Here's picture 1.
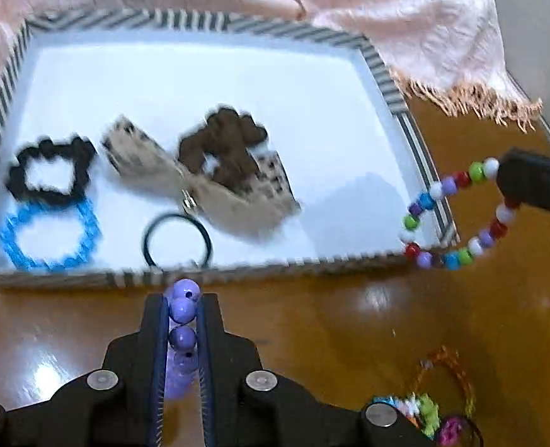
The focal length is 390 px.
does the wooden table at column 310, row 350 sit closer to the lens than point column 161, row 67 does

Yep.

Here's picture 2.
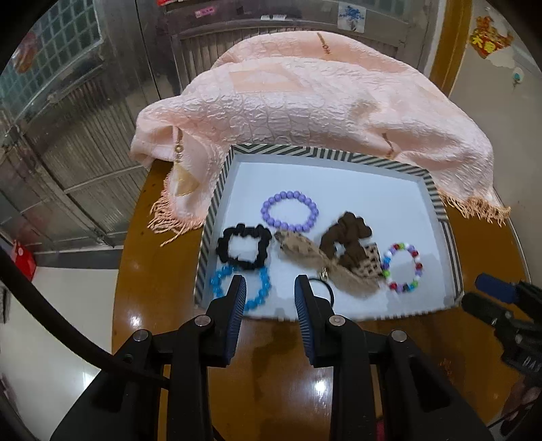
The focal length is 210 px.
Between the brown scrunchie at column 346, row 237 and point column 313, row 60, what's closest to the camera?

The brown scrunchie at column 346, row 237.

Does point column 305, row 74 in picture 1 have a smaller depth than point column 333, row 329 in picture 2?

Nope.

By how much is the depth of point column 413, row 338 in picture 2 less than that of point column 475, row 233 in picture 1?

15.3 centimeters.

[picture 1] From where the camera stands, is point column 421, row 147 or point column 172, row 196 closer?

Point column 172, row 196.

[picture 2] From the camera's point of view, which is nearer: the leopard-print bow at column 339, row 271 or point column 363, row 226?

The leopard-print bow at column 339, row 271.

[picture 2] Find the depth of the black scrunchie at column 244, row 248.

24.6 centimeters.

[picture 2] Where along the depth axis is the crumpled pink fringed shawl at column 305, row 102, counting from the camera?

23.8 centimeters.

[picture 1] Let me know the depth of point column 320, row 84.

35.1 centimeters.

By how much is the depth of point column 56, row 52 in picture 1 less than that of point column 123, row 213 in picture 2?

61.0 centimeters.

